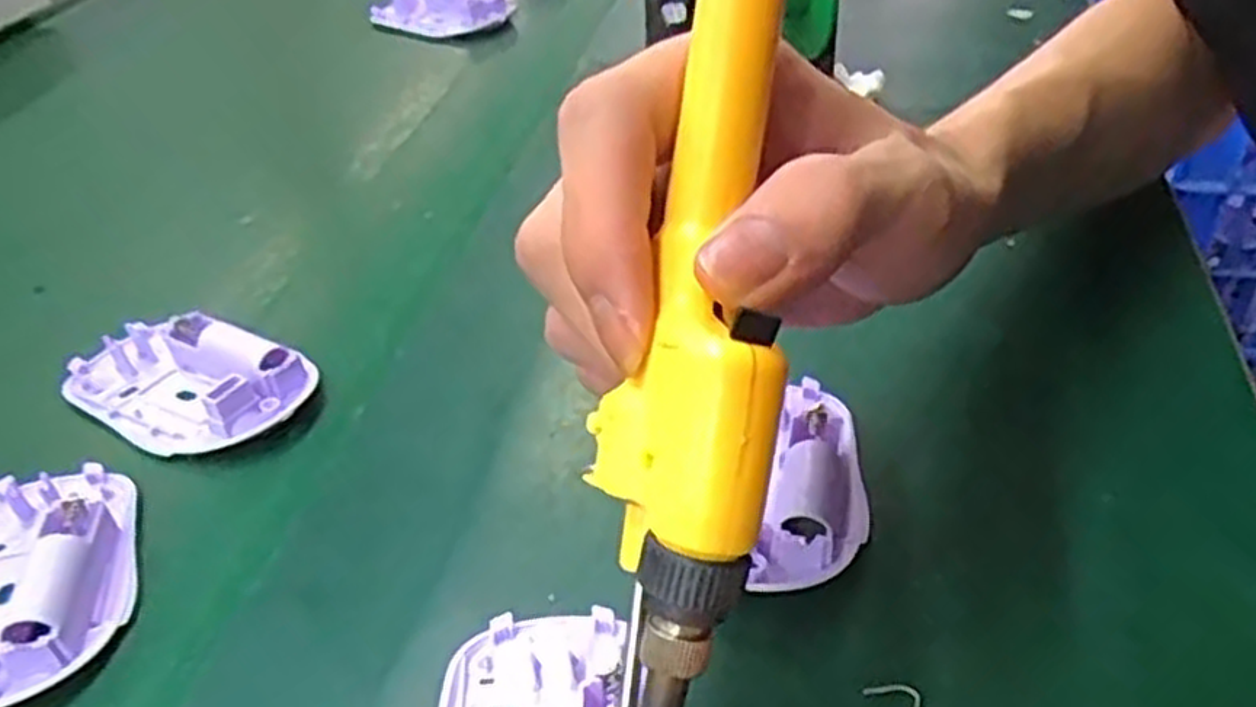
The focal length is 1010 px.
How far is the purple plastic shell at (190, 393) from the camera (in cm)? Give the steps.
Edge pixels: (72, 357), (265, 433)
Actual size ≈ 7.3 cm
Apparent size = √((265 − 72)² + (433 − 357)²) = 207 px
Distance from the camera = focal length × actual size ÷ apparent size = 1010 × 7.3 ÷ 207 = 35.6 cm
